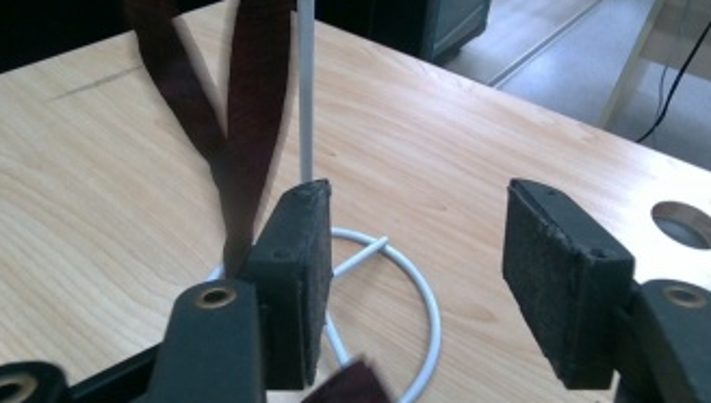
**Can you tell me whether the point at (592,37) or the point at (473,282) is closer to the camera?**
the point at (473,282)

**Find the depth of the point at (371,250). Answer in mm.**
290 mm

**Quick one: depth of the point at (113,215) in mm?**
314 mm

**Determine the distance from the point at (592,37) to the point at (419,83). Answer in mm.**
2061 mm

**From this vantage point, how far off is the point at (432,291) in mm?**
279 mm

